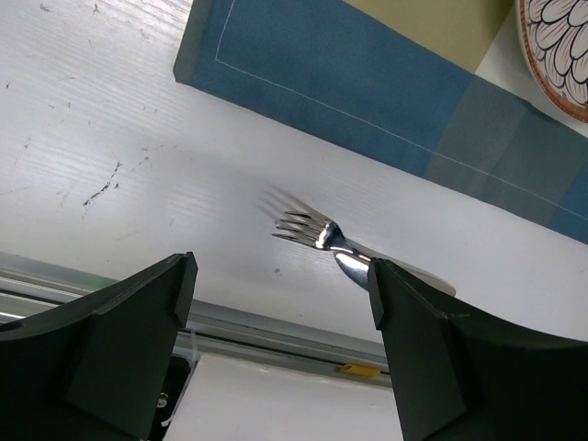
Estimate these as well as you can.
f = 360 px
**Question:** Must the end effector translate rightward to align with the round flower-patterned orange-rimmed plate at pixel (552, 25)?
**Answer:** yep

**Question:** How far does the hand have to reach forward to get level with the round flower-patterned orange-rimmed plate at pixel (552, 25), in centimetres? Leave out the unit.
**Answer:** 17.3

